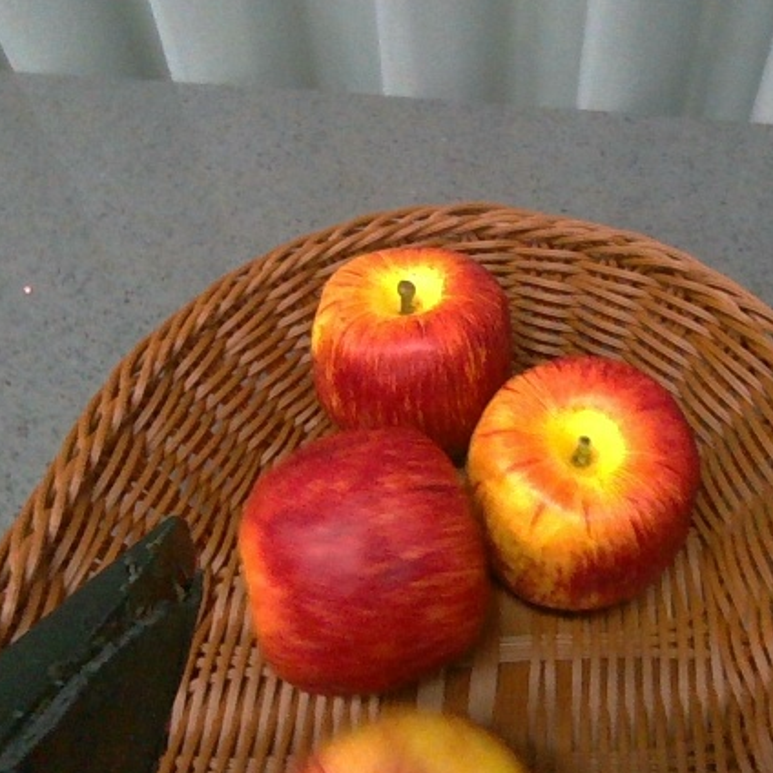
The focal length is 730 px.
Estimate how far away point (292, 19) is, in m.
0.509
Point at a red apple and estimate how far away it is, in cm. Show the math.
Pixel: (582, 460)
Edges: (552, 361), (622, 598)
Span in pixels = sqrt((622 - 552)**2 + (598 - 361)**2) = 247 px
Actual span ~ 6.9 cm
Depth = focal length * actual span / span in pixels = 730 * 6.9 / 247 = 20.4 cm
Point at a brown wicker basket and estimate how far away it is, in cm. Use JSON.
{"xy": [700, 688], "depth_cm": 21.2}
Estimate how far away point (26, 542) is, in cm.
19.9
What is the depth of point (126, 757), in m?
0.084
